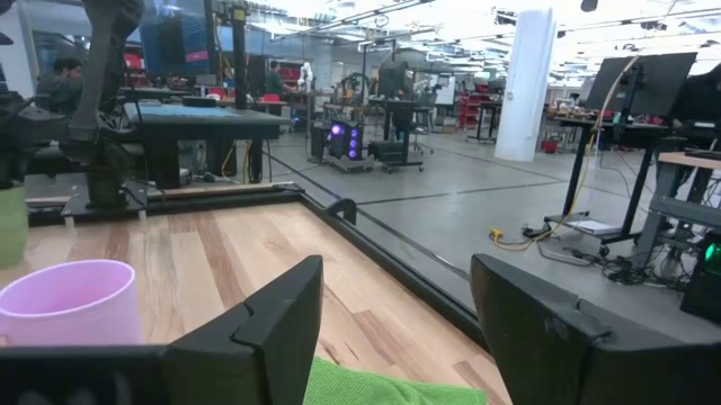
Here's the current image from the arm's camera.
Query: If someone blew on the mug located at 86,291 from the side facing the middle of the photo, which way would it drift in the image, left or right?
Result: left
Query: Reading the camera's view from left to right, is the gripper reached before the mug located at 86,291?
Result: no
